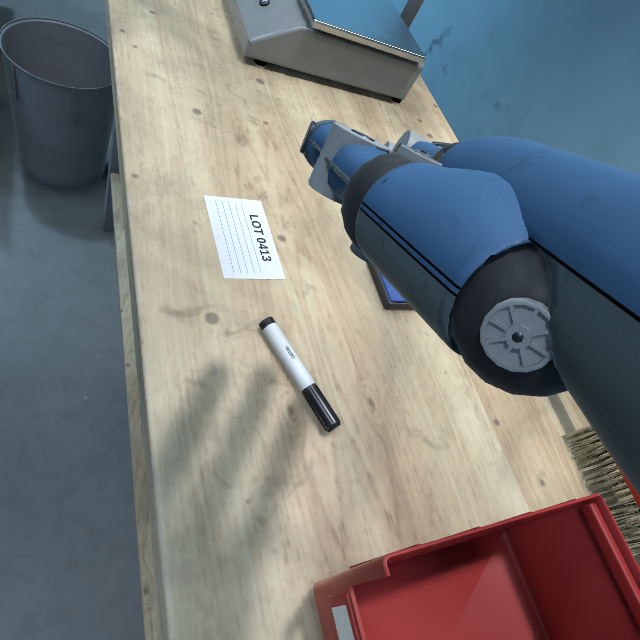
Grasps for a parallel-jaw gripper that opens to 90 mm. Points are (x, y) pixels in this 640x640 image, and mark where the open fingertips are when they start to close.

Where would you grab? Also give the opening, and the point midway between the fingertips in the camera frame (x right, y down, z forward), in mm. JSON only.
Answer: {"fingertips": [[281, 381], [309, 369]], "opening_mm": 37, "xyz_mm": [-25, 58, 499]}

